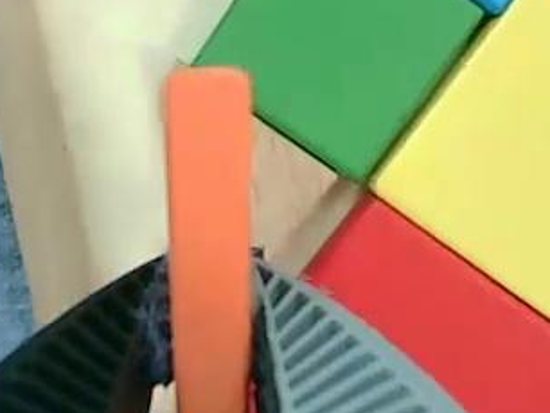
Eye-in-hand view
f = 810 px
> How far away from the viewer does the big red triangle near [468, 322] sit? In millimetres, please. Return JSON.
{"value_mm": 146}
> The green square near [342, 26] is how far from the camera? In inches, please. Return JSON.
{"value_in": 5.2}
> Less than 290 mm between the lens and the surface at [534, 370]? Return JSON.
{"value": true}
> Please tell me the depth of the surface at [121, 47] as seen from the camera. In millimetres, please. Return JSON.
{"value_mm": 140}
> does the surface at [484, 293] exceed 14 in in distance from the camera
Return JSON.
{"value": false}
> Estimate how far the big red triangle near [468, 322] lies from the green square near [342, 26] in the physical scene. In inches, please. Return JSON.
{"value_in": 2.2}
